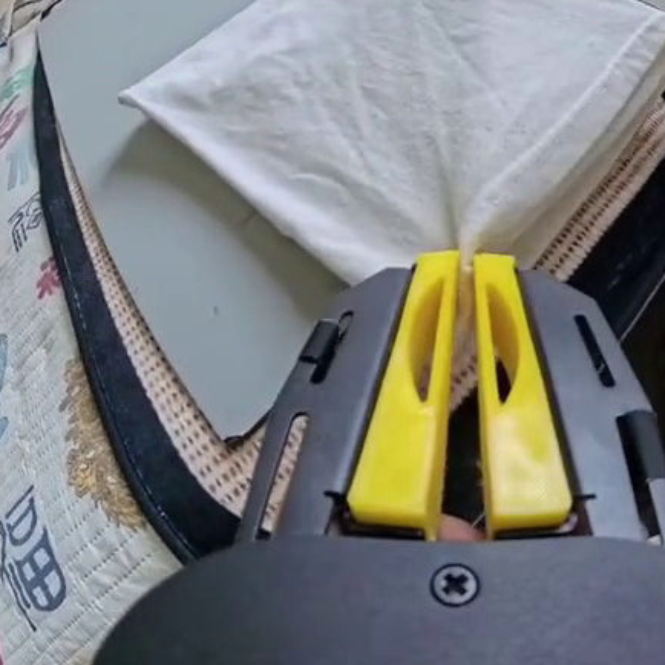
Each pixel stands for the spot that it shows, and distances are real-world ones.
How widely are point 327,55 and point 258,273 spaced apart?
226 millimetres

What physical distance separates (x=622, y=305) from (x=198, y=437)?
323mm

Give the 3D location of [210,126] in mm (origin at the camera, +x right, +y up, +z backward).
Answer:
(-134, 198, -406)

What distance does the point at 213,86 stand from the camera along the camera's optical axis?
1.375 feet

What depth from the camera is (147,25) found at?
2.322ft

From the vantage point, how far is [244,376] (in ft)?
1.02

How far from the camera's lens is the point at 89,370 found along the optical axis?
37.8 cm

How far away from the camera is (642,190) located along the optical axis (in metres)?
0.28

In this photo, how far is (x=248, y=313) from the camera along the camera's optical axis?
0.33 meters

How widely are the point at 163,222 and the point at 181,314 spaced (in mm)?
114

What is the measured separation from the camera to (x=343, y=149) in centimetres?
32.9

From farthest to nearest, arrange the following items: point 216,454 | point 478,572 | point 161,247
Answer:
point 161,247 → point 216,454 → point 478,572

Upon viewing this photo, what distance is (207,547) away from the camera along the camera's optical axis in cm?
27.5

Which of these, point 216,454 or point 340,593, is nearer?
point 340,593

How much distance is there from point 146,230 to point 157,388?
0.533 feet

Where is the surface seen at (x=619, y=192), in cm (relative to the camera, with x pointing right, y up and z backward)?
(23.7, 11.4, -29.0)

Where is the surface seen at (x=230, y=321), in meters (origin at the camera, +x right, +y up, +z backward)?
(-0.078, 0.007, -0.332)

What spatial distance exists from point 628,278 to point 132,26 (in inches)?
39.69

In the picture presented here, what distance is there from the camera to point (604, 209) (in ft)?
0.95

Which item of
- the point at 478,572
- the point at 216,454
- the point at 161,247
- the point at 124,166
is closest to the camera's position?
the point at 478,572

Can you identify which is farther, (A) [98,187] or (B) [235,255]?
(A) [98,187]

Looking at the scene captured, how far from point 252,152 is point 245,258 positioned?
0.10 metres
